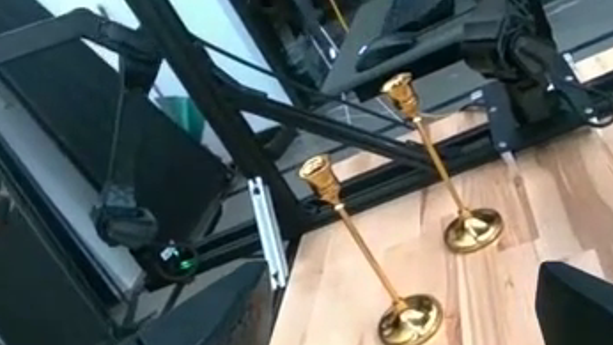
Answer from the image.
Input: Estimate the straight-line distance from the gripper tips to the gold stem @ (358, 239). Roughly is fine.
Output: 404 mm
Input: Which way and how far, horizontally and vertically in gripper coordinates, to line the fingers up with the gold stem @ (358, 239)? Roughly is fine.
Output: 13 mm left, 171 mm down
